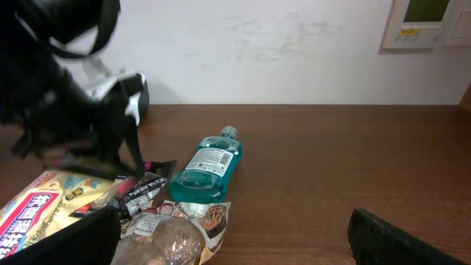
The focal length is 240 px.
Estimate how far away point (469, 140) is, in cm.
46.7
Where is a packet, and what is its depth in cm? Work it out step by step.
Pixel: (174, 235)
Endpoints: (126, 232), (223, 232)
Apparent size = 223 - 126 = 97 px
Actual size ~ 10.3 cm
Depth = focal length * actual size / apparent size = 240 * 10.3 / 97 = 25.5 cm
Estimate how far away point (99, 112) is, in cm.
22.6
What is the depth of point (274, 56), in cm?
57.2
